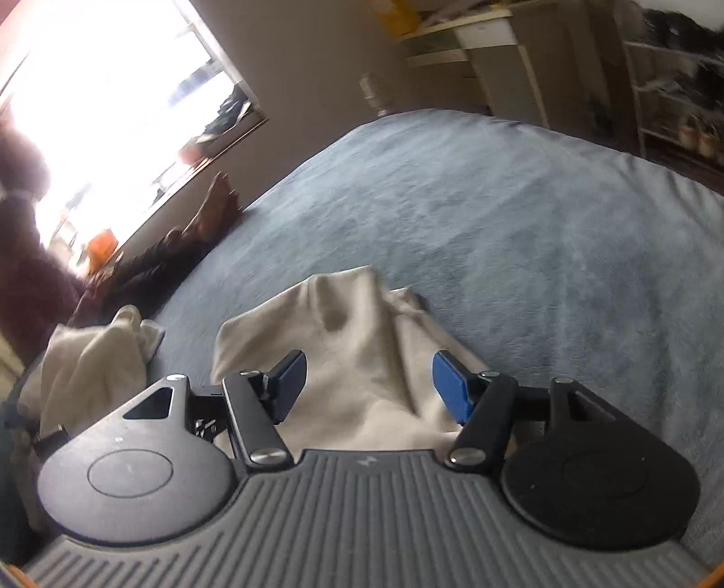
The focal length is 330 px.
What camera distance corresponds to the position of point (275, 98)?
1.404 meters

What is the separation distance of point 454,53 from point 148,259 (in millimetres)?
1339

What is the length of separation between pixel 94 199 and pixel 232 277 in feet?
7.141

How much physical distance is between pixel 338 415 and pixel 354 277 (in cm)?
13.6

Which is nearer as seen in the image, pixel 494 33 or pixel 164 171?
pixel 494 33

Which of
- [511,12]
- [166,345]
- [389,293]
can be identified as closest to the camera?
[389,293]

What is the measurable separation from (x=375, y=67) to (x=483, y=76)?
0.562 m

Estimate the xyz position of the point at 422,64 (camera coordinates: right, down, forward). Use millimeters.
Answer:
(257, -991, 1348)

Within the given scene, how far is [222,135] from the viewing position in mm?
1498

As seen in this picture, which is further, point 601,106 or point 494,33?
point 601,106

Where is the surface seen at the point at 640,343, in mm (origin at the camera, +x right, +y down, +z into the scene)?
(209, 51, 192)

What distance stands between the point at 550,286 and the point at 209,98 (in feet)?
7.565

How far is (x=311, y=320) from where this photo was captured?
12.57 inches

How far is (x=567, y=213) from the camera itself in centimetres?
32.5

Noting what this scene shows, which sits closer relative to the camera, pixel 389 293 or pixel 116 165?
pixel 389 293

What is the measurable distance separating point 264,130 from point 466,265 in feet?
4.752

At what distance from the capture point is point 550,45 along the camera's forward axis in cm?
83.9

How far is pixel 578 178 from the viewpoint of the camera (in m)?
0.353

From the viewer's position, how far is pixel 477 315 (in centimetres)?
29.3

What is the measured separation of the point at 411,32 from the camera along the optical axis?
1211 mm

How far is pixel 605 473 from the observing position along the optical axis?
0.041 m

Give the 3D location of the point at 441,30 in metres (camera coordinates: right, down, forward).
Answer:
(0.301, -0.994, 1.081)

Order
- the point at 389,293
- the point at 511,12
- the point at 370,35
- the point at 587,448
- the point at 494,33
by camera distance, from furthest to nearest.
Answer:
the point at 370,35
the point at 494,33
the point at 511,12
the point at 389,293
the point at 587,448
